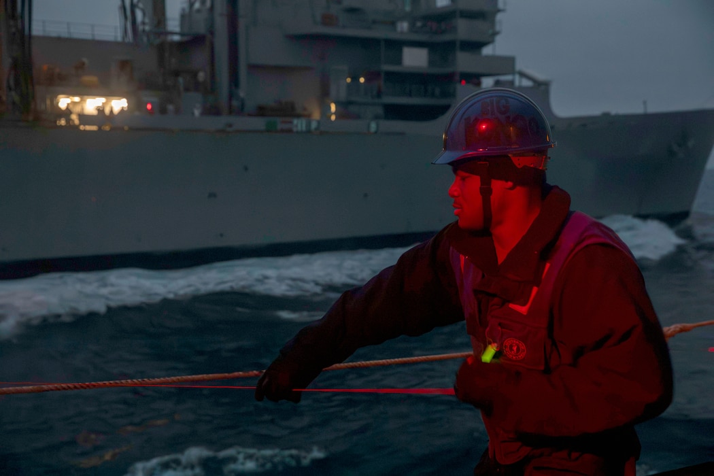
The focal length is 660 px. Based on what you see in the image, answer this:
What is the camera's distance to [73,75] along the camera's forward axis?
1341 centimetres

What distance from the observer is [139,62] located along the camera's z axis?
1462 centimetres

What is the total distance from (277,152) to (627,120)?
927cm

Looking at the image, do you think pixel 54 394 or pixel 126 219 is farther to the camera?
pixel 126 219

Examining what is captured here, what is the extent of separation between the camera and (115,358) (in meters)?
7.41

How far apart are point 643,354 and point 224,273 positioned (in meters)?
11.7

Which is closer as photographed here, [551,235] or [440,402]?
[551,235]

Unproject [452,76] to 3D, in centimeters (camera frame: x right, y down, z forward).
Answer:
(224, -378, 1549)

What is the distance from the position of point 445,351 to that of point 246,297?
14.6ft

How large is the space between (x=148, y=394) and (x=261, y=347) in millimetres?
1920

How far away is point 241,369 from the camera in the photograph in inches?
273

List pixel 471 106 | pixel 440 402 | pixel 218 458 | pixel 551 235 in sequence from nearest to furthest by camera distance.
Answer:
pixel 551 235 < pixel 471 106 < pixel 218 458 < pixel 440 402

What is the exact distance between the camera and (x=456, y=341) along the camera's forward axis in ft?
25.6

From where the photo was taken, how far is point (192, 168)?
41.5 ft

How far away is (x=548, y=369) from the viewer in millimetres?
1266

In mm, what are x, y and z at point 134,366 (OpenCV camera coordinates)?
(-2366, 1373, 7051)

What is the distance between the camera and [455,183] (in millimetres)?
1390

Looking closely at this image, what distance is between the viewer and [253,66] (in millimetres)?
14477

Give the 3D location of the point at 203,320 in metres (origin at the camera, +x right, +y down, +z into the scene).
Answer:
(-2.16, 1.17, 9.34)

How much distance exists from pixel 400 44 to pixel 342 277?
244 inches

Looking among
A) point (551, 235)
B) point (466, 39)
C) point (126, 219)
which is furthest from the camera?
point (466, 39)

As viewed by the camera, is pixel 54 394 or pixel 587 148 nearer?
pixel 54 394

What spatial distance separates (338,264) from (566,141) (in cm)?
648
